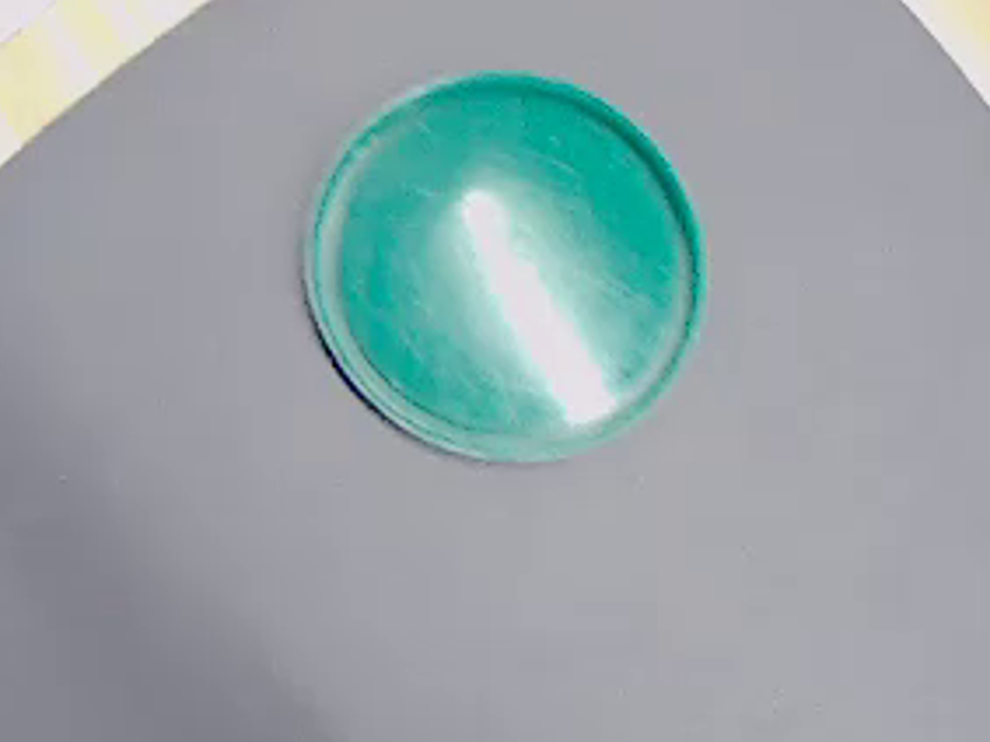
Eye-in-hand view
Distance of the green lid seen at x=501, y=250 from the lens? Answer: 21.8 centimetres
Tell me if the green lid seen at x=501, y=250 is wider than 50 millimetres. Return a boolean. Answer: True
